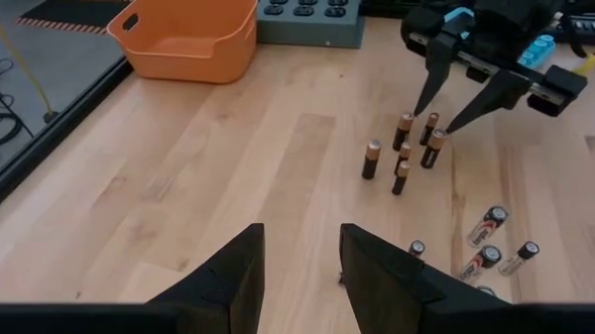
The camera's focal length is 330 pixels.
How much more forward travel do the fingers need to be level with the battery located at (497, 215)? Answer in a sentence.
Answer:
For the fingertips to be even with the battery located at (497, 215), the arm must advance 0.143 m.
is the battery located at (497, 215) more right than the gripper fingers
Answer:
Yes
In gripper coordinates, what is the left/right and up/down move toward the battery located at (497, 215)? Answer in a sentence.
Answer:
The sideways and vertical offset from the gripper's axis to the battery located at (497, 215) is 0.170 m to the right and 0.058 m down.
